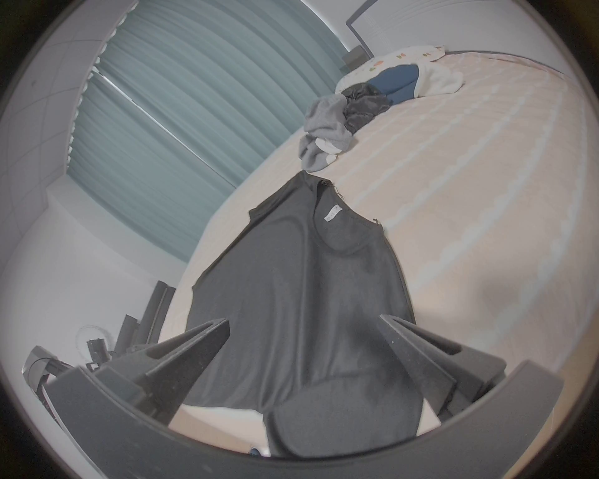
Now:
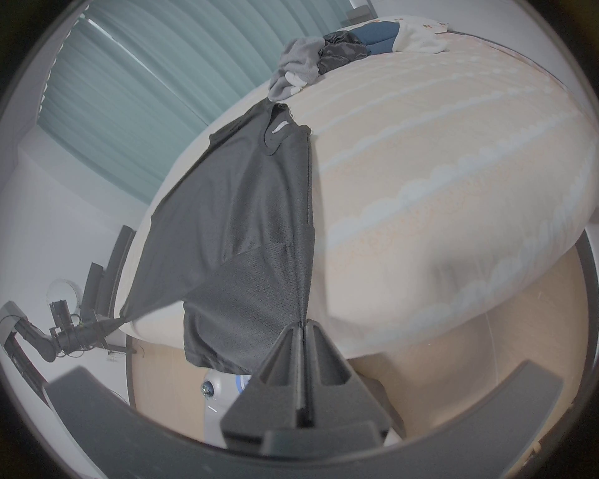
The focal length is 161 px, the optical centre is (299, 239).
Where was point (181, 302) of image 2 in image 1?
[254, 413]
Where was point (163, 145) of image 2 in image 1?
[194, 206]
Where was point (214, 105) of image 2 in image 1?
[239, 167]
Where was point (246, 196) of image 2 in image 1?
[324, 315]
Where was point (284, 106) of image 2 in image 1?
[328, 182]
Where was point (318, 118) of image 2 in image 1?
[380, 207]
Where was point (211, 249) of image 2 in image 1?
[288, 368]
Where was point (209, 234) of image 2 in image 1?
[280, 348]
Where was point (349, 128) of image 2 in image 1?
[426, 227]
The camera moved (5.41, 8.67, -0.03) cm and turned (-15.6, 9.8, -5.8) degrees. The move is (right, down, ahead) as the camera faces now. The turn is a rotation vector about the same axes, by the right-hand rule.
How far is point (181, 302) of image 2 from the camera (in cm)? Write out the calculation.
In image 1: (254, 413)
Lens distortion: too large to triangulate
Depth ~ 18.3 cm
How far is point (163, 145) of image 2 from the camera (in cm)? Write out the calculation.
In image 1: (194, 206)
Lens distortion: too large to triangulate
Depth ~ 131.4 cm
